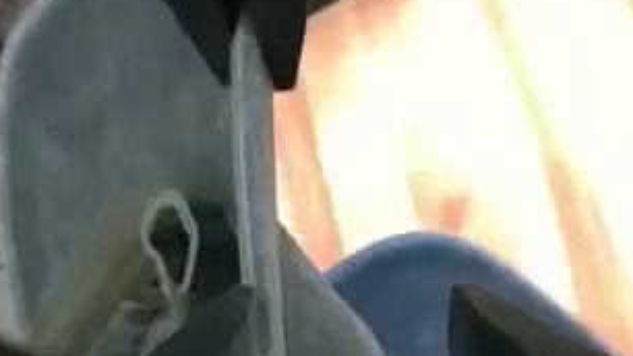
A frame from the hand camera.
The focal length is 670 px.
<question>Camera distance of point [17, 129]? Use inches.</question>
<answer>8.3 in</answer>
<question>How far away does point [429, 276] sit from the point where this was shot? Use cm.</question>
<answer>30.7 cm</answer>
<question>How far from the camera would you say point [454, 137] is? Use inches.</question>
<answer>14.7 in</answer>
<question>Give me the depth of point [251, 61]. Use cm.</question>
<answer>11.5 cm</answer>
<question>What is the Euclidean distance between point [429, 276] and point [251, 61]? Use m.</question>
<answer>0.212 m</answer>
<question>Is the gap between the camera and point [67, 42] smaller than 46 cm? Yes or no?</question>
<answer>yes</answer>
